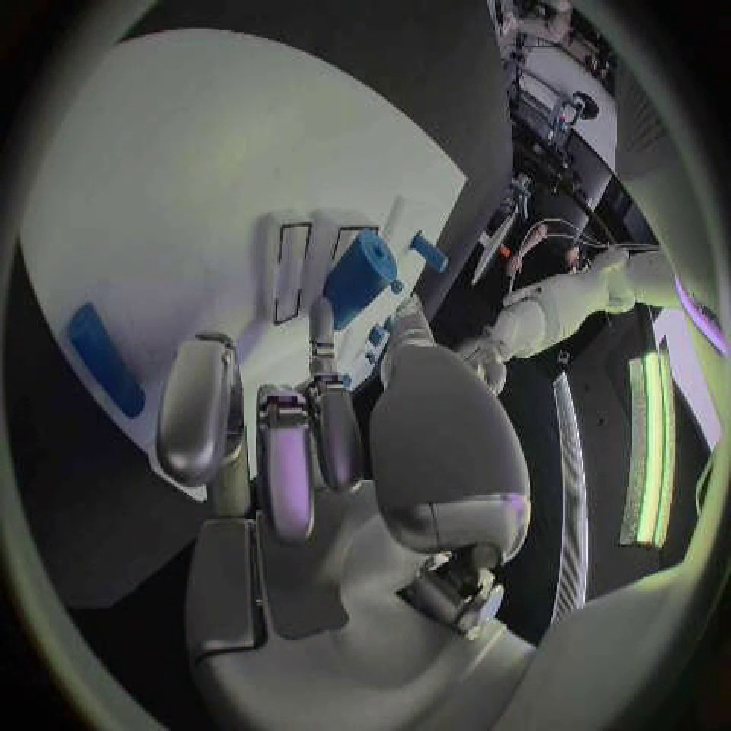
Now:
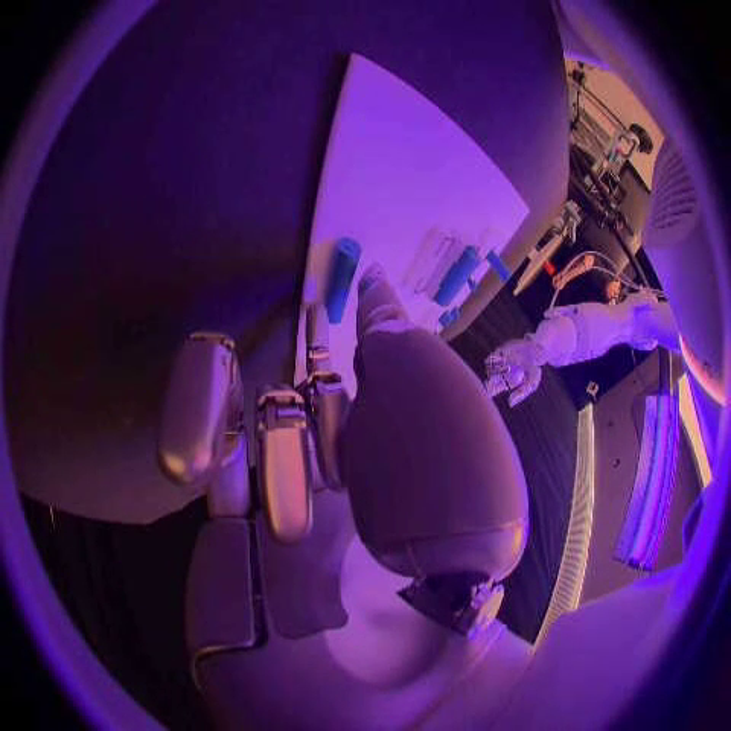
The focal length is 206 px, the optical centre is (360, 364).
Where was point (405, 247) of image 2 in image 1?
[223, 264]
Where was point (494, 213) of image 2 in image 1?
[404, 178]
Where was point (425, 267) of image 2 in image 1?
[274, 283]
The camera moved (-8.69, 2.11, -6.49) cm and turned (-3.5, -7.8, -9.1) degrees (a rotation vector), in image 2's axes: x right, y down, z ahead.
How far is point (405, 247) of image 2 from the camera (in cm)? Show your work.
Same point in image 1: (223, 264)
Lens distortion: too large to triangulate
Depth by eye ≈ 15.6 cm
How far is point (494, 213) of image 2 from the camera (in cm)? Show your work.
Same point in image 1: (404, 178)
Lens distortion: too large to triangulate
Depth by eye ≈ 19.4 cm
